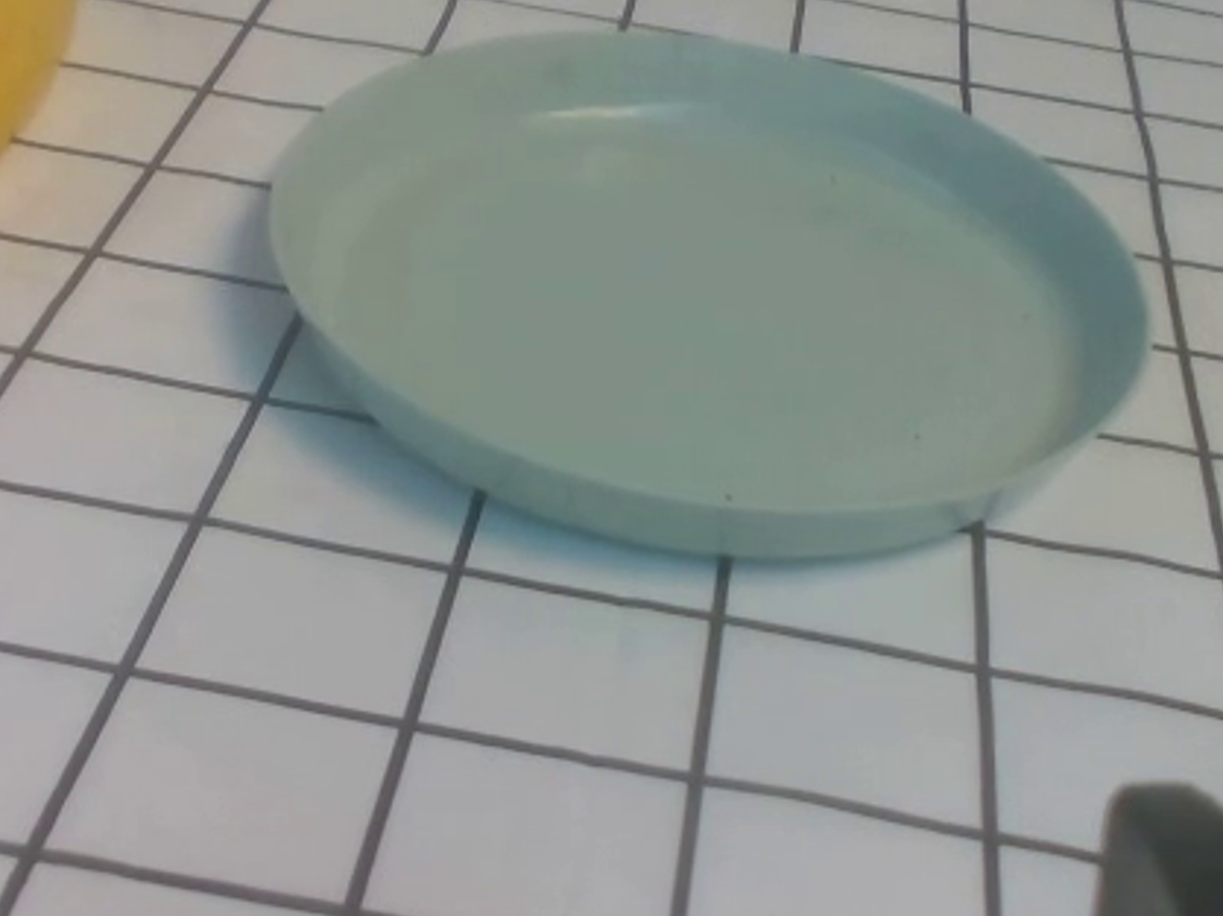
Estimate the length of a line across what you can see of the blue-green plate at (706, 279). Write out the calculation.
Real size ≈ 18.7 cm
Opposite edges: (268, 210), (1135, 383)
Size in pixels = √((1135 − 268)² + (383 − 210)²) = 884 px
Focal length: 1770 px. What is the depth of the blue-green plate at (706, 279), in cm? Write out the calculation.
Distance from the camera = focal length × real size ÷ size in pixels = 1770 × 18.7 ÷ 884 = 37.4 cm
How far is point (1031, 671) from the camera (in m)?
0.332
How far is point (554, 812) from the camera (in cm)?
29.5
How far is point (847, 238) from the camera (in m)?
0.428
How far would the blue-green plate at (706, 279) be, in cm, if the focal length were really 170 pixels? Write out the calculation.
Distance from the camera = focal length × real size ÷ size in pixels = 170 × 18.7 ÷ 884 = 3.6 cm
